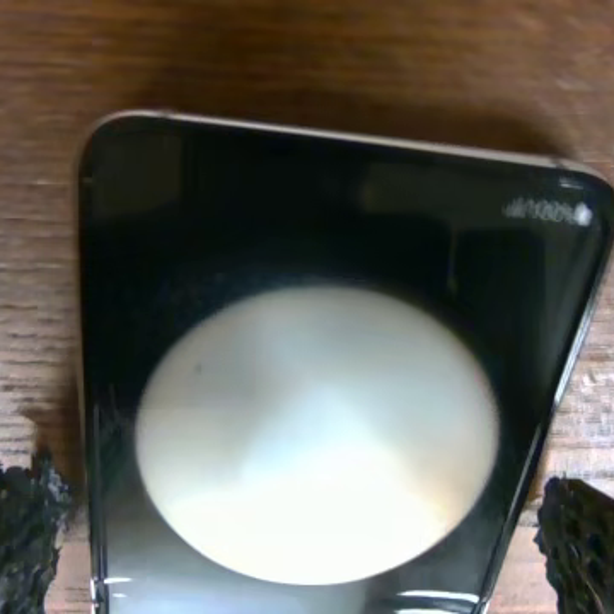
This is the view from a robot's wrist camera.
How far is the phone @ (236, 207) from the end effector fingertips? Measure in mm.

53mm

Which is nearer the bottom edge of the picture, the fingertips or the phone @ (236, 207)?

the fingertips

